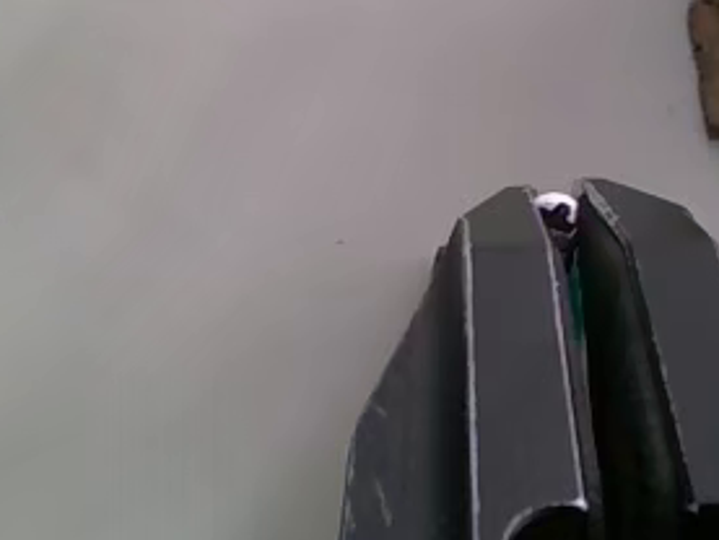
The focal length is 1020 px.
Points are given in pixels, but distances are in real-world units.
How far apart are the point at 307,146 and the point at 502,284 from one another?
59 mm

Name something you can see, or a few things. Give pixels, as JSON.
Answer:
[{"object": "small screw", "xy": [551, 214]}]

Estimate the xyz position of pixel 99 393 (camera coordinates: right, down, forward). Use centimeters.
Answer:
(-3.0, 1.4, 12.2)

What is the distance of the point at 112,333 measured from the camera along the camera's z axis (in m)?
0.12

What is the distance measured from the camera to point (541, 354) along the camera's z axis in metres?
0.07

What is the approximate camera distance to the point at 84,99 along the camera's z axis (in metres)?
0.14

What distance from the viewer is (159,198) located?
13.0 cm

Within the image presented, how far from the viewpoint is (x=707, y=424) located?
64 mm

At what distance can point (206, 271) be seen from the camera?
126 mm

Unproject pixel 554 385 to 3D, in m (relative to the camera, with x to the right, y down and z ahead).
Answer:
(0.013, 0.008, 0.068)

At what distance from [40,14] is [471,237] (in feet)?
0.28

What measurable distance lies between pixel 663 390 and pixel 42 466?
7.9 cm

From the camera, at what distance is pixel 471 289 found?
0.251 feet

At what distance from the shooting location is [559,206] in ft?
0.32

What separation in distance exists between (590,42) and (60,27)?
73 millimetres
